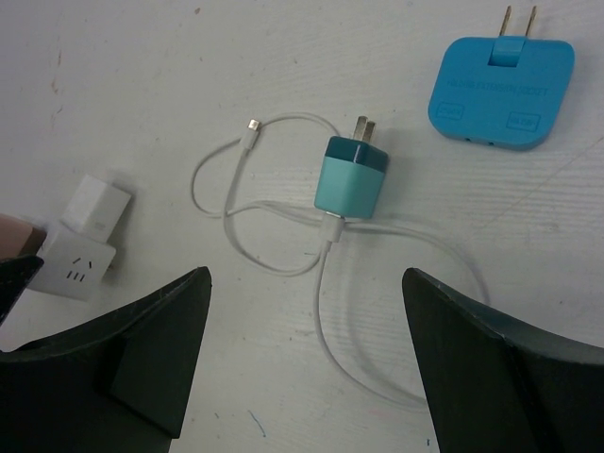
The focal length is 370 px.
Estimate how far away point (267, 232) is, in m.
0.29
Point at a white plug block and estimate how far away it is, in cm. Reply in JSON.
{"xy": [76, 260], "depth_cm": 33.7}
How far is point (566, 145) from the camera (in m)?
0.19
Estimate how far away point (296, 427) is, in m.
0.28
